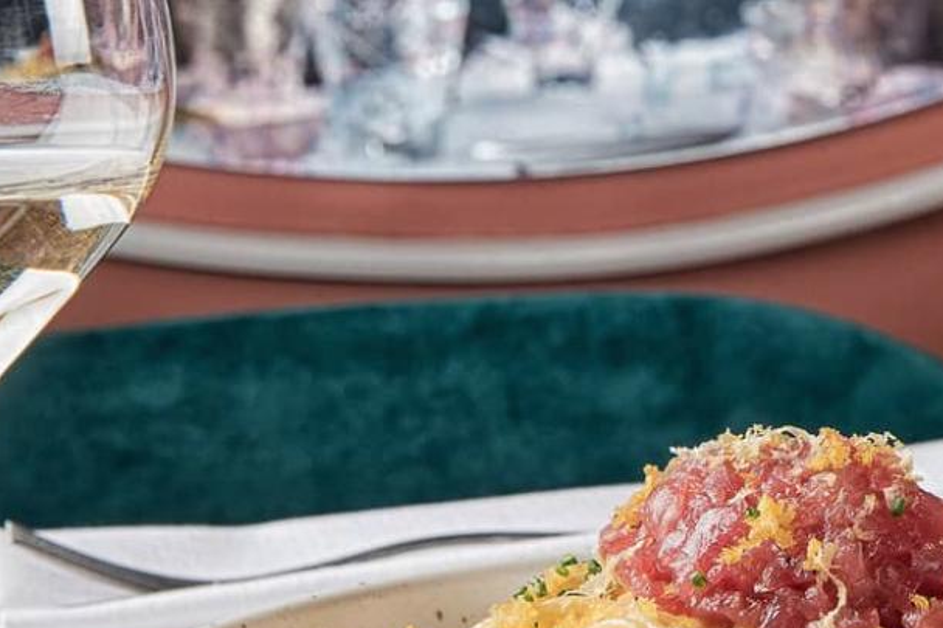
The metal fork has a depth from the camera of 64 centimetres.
The folded white napkin sits 61 centimetres from the camera.
